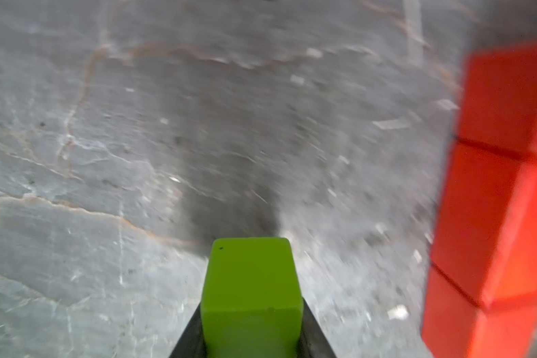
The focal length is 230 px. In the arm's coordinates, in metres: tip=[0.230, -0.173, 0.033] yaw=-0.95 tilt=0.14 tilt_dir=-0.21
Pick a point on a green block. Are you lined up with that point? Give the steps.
Green block: at (252, 301)
Where the gripper would land: (253, 316)
Offset right in the picture ≈ -0.002 m
Offset up in the picture ≈ 0.023 m
Picture right, in the arm's axes = (cos(yaw), sin(yaw)) = (cos(-0.95), sin(-0.95)) = (0.582, -0.813)
Picture up, in the arm's axes = (-sin(yaw), cos(yaw)) = (0.813, 0.582)
Move = offset right × picture right + offset up × picture up = -0.002 × (0.582, -0.813) + 0.023 × (0.813, 0.582) = (0.018, 0.015) m
Target = tip + move = (0.230, -0.173) + (0.018, 0.015) = (0.248, -0.158) m
Length of the move = √(0.018² + 0.015²) = 0.023 m
Lined up (within 0.02 m)? 0.023 ≥ 0.02, so no
